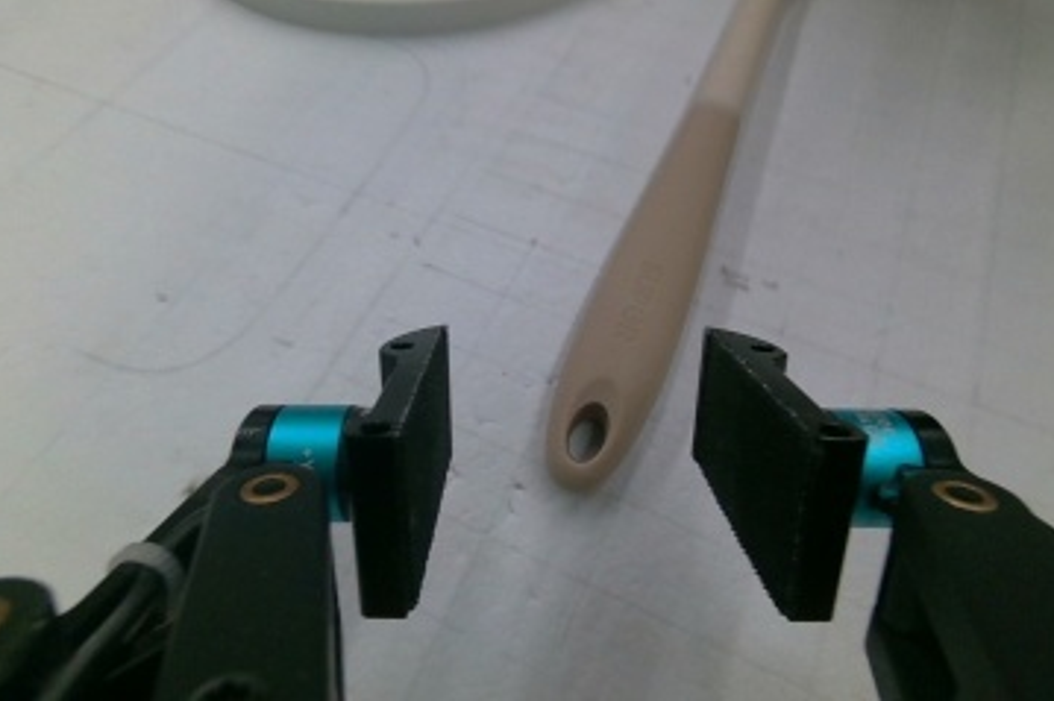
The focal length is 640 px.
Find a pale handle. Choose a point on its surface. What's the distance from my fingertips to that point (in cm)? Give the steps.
Where the fingertips would meet: pixel (568, 391), depth ≈ 11.4 cm
Pale handle: pixel (629, 327), depth ≈ 14.9 cm
Forward = object depth - fingertip depth = 14.9 - 11.4 = 3.5 cm
Right of the fingertips ≈ 1.7 cm
Down from the fingertips ≈ -1.3 cm
Distance = √(forward² + right² + down²) = √(3.5² + 1.7² + (-1.3)²) = 4.1 cm
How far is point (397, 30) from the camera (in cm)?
22.9
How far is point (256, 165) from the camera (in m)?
0.20
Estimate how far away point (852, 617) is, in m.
0.13
